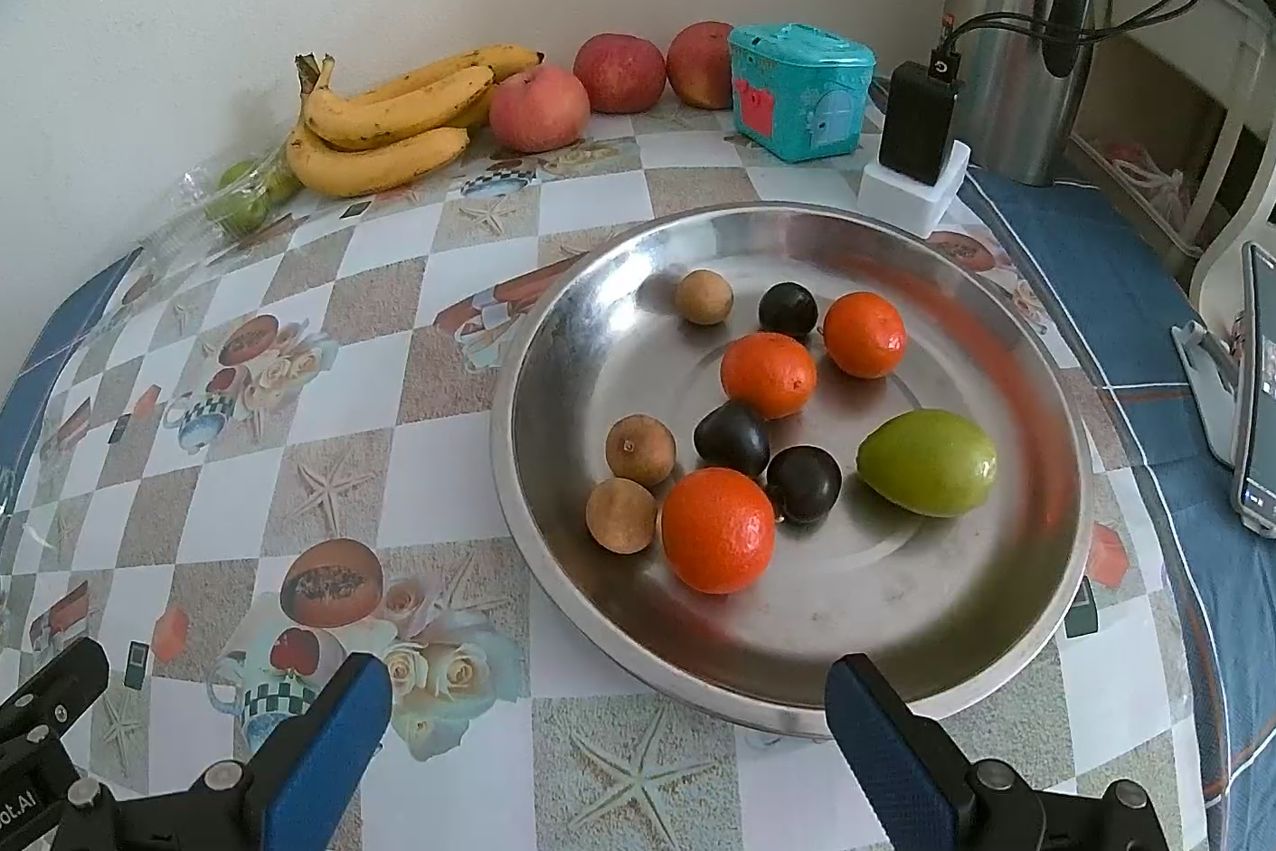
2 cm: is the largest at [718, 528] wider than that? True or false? true
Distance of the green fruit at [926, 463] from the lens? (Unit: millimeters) 166 mm
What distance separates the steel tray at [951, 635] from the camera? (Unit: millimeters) 162 mm
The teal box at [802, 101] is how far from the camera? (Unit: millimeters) 257 mm
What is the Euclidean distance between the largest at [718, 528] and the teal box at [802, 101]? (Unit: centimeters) 28.4 cm
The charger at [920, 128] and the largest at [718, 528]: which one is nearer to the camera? the largest
